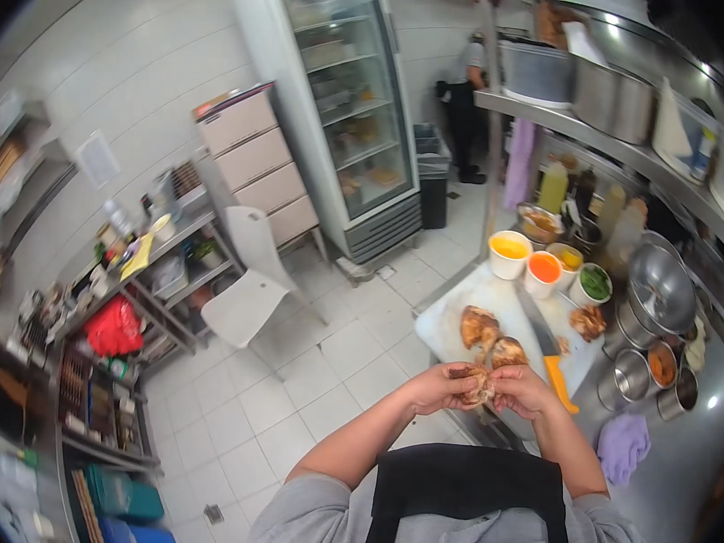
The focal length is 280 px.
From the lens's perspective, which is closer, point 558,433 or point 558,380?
point 558,433

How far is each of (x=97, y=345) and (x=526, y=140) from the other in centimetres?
228.9

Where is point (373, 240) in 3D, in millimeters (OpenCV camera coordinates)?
(69, -193, 1721)

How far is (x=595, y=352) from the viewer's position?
0.461 m

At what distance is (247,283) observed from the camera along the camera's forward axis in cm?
145.0

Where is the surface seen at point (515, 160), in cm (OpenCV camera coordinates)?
(43.3, -31.7, 65.7)

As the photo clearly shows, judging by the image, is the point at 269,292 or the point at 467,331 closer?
the point at 467,331

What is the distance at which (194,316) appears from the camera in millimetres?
1771

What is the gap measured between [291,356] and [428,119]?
2214 millimetres

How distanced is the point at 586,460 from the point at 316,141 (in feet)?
4.424

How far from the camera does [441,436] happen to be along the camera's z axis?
1.087m

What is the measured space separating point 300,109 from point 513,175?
87.6cm

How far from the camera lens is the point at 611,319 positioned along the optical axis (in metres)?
0.461

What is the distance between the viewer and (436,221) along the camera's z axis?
74.79 inches

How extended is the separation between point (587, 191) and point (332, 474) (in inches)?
35.83

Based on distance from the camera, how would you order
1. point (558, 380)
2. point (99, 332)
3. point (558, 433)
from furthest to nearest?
point (99, 332)
point (558, 380)
point (558, 433)

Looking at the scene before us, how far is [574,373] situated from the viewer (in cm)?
43.2

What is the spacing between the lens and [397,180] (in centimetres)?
170.9

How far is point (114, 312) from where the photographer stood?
113.6 cm

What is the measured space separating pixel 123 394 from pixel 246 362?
3.283 feet

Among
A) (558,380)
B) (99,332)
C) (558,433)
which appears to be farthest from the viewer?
(99,332)

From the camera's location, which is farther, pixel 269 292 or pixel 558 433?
pixel 269 292

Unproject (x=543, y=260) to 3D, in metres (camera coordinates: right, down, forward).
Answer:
(0.427, -0.030, 0.555)
